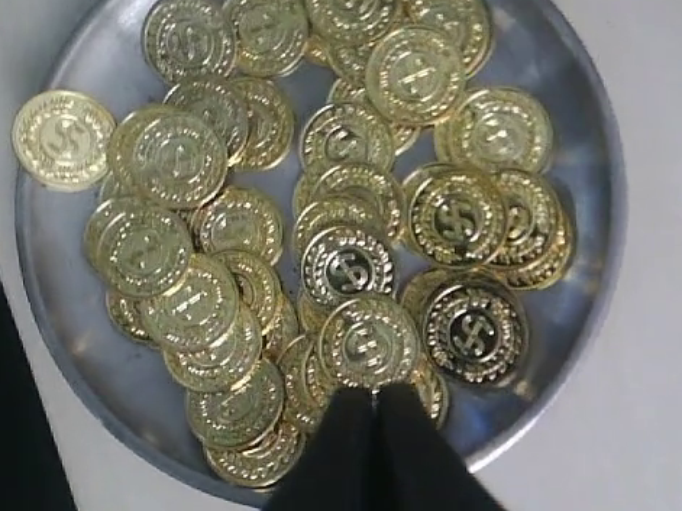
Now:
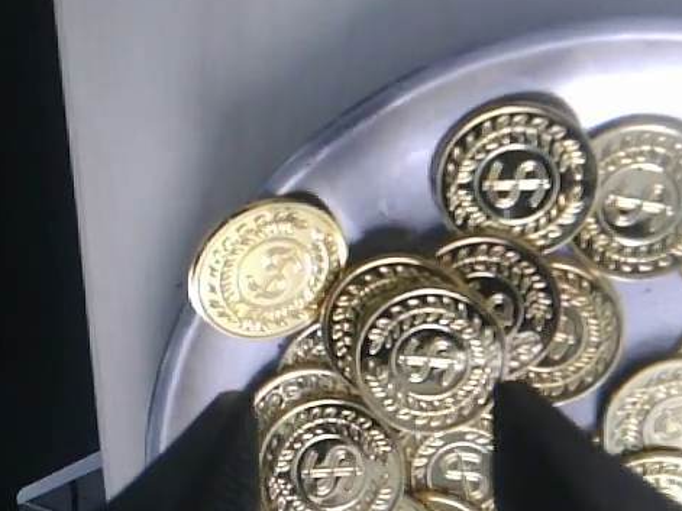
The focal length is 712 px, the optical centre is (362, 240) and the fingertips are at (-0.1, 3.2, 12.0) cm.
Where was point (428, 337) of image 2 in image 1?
[171, 147]
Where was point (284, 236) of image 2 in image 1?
[62, 114]
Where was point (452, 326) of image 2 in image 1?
[181, 135]
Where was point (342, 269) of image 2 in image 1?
[114, 129]
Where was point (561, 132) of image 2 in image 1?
[196, 5]
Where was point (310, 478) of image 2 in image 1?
[132, 259]
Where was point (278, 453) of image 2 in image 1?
[108, 255]
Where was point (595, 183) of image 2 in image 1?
[231, 25]
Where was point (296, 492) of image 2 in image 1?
[126, 272]
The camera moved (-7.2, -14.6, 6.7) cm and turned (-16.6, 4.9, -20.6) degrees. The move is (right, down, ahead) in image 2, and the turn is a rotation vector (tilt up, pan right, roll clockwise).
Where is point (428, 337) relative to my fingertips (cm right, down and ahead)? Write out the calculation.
Match in image 1: (171, 147)
Lens distortion: small
With the camera's turn undone = (171, 147) rotated by (16.6, -4.9, 20.6) degrees = (173, -163)
Shift in y = -163 − 337 = -500 px
Pixels from centre = -163 − 240 = -403 px
Depth = (focal length × move down − pixels from centre × move ahead) / shift = (712 × (-14.6) − (-403) × 6.7) / (-500) = (-10395.2 − (-2700.1)) / (-500) = -7695.1 / (-500) = 15.4 cm
Right of the camera = (x − centre x) × depth / focal length = (428 − 362) × 15.4 / 712 = 1.4 cm
Down from the camera = (y − centre y) × depth / focal length = (337 − 240) × 15.4 / 712 = 2.1 cm
From the fingertips = (right, down, depth) − fingertips = (1.4, 2.1, 15.4) − (-0.1, 3.2, 12.0) = (1.5, -1.1, 3.4) cm
If I closed now, would that point be between the fingertips? no
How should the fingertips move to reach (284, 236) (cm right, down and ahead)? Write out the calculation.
Match in image 1: (62, 114)
Lens distortion: small
With the camera's turn undone = (62, 114) rotated by (16.6, -4.9, 20.6) degrees = (60, -256)
Shift in y = -256 − 236 = -492 px
Pixels from centre = -256 − 240 = -496 px
Depth = (focal length × move down − pixels from centre × move ahead) / shift = (712 × (-14.6) − (-496) × 6.7) / (-492) = (-10395.2 − (-3323.2)) / (-492) = -7072 / (-492) = 14.4 cm
Right of the camera = (x − centre x) × depth / focal length = (284 − 362) × 14.4 / 712 = -1.6 cm
Down from the camera = (y − centre y) × depth / focal length = (236 − 240) × 14.4 / 712 = -0.1 cm
From the fingertips = (right, down, depth) − fingertips = (-1.6, -0.1, 14.4) − (-0.1, 3.2, 12.0) = (-1.5, -3.3, 2.4) cm
If I closed now, would that point be between the fingertips? no
